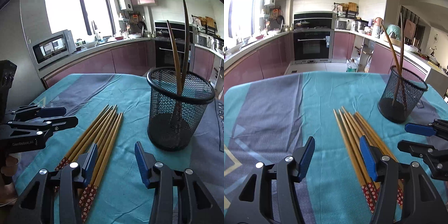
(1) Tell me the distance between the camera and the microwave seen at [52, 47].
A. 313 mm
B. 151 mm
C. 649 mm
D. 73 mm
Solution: C.
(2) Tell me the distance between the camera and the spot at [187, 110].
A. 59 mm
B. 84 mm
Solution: B.
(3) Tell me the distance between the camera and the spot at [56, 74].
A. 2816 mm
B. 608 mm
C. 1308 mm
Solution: B.
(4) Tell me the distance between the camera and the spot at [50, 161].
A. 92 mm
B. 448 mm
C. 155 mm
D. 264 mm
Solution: C.
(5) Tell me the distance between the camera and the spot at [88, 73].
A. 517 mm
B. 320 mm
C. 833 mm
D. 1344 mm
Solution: C.
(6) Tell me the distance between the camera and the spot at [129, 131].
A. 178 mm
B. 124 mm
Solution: A.
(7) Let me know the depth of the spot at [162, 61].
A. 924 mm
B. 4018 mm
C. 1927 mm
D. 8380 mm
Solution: C.
